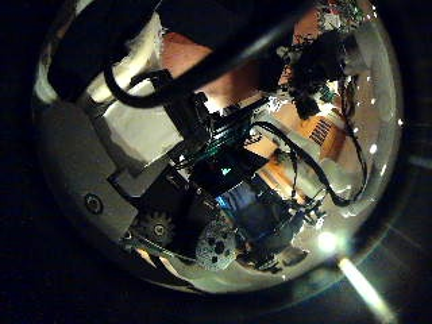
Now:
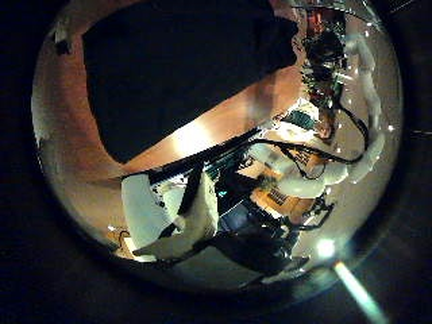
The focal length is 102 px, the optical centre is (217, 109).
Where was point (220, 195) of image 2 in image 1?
[225, 171]
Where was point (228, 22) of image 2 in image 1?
out of view
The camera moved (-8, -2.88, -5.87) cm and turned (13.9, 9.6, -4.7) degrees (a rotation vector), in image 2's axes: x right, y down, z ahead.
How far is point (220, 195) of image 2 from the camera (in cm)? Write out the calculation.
In image 1: (225, 171)
Lens distortion: too large to triangulate
Depth ~ 41.1 cm
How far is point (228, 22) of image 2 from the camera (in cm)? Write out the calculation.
In image 1: out of view, so can't triangulate
Depth ~ 16.4 cm
